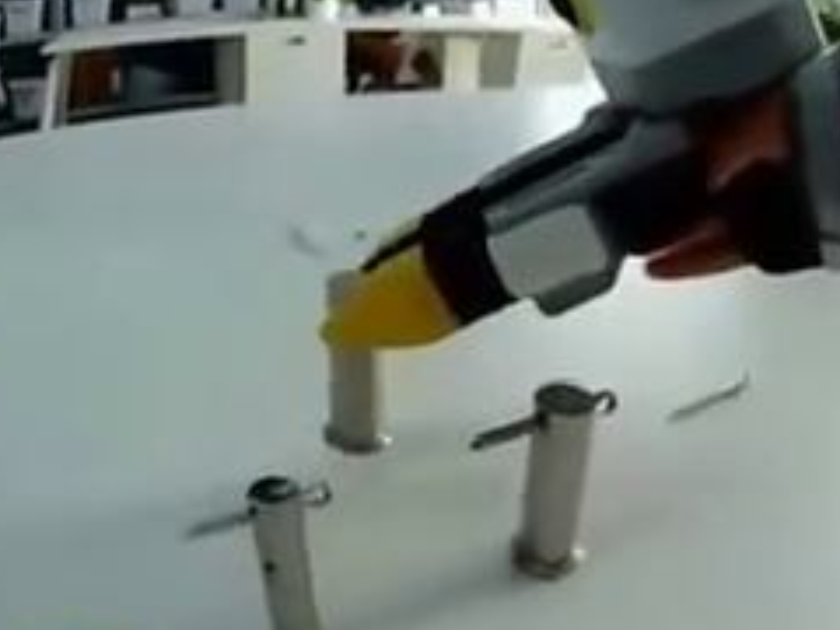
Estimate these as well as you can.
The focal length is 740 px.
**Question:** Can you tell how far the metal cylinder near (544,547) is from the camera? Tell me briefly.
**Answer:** It's roughly 23.6 centimeters from the lens.

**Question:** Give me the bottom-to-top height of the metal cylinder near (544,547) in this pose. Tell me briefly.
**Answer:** Its top is 6.5 centimeters up.

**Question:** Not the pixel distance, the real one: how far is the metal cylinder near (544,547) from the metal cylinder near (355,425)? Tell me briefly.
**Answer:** About 9.5 centimeters.

